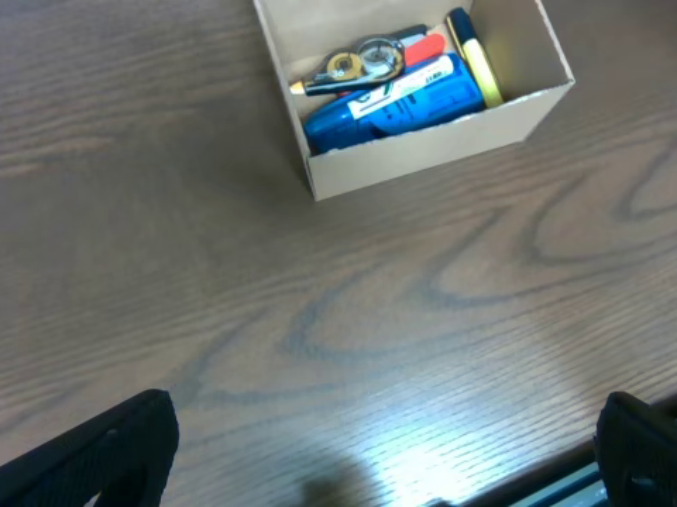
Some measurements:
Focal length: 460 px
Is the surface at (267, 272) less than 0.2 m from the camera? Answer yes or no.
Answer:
No
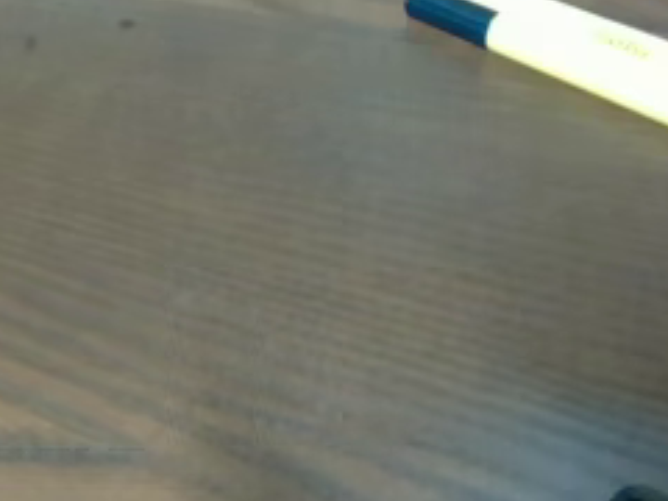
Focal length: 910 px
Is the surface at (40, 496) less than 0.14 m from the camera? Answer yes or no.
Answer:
No
